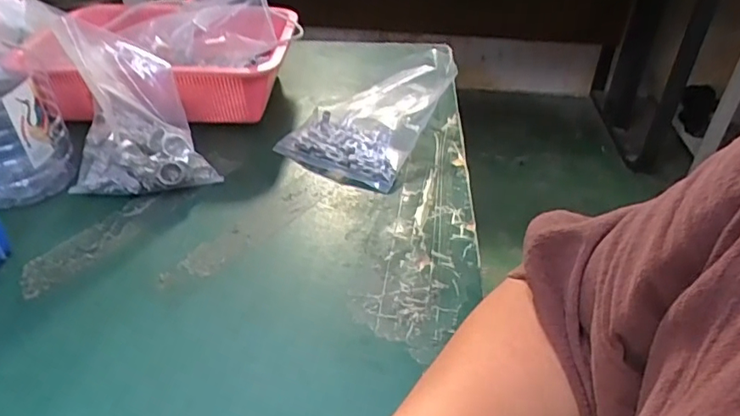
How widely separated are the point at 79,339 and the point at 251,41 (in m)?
0.369

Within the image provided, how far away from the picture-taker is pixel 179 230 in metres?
0.478

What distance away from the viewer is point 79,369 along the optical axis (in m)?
0.367

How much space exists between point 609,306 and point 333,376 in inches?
7.37

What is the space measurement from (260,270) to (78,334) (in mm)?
135

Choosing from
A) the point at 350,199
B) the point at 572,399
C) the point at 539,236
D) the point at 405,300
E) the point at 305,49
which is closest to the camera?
the point at 572,399

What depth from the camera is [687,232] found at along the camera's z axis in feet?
0.712

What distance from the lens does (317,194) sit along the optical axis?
0.521 m

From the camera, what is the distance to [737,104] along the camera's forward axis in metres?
2.019

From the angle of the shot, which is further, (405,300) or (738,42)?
(738,42)

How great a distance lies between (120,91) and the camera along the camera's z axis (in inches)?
19.75

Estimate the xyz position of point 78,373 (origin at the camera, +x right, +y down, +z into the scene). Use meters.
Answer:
(-0.193, 0.109, 0.365)

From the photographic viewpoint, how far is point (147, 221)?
0.491m

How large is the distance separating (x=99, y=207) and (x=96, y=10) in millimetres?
302

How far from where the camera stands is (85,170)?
52.6 cm

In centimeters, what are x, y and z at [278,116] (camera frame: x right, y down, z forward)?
(-10.8, -10.8, 64.9)

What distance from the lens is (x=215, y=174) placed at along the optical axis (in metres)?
0.536

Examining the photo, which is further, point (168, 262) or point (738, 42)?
point (738, 42)

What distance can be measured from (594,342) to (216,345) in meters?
0.246

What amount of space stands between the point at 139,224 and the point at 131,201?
0.037m

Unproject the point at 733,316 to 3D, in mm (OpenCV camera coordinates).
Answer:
(124, 37, 187)

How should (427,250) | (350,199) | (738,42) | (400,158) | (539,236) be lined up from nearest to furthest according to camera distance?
(539,236), (427,250), (350,199), (400,158), (738,42)

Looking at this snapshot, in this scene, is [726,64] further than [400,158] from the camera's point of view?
Yes
